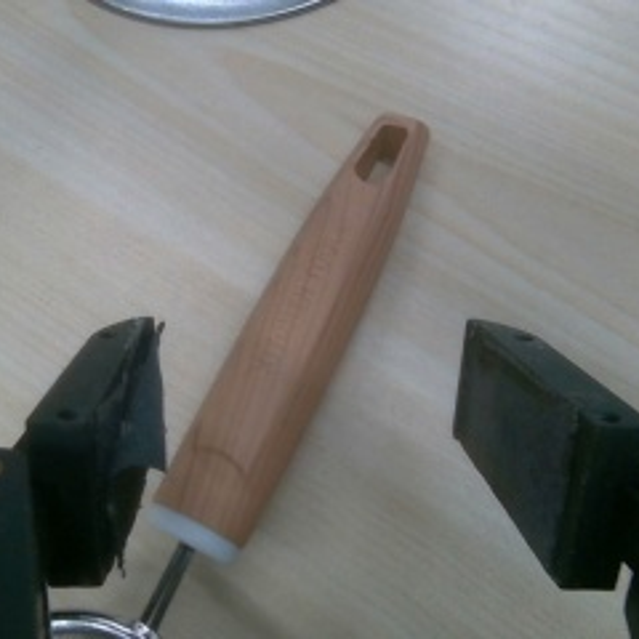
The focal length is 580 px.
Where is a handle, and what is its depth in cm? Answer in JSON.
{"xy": [278, 371], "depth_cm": 13.1}
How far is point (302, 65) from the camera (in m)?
0.180
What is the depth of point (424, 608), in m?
0.127
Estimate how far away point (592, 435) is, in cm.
6.7
